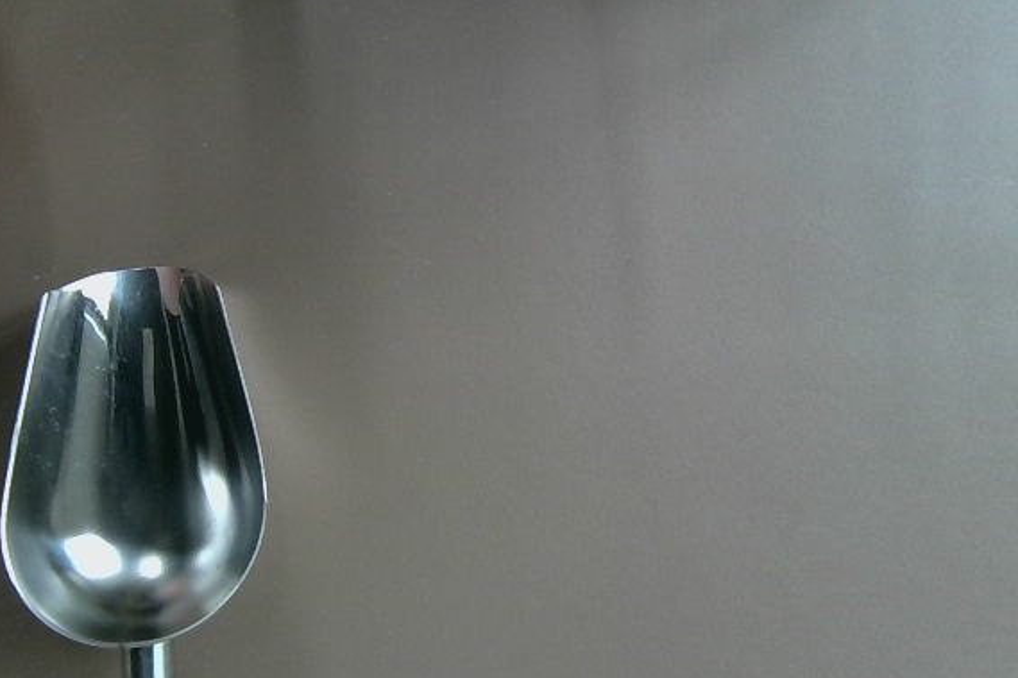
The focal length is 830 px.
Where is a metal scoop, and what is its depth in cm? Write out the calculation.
Position in the image: (133, 491)
Endpoints: (2, 509), (256, 547)
Span in the image = sqrt((256 - 2)^2 + (547 - 509)^2) = 257 px
True span ≈ 9.7 cm
Depth = focal length * true span / span in the image = 830 * 9.7 / 257 = 31.3 cm
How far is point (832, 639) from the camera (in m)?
0.371
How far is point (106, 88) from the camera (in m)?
0.354
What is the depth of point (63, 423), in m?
0.325
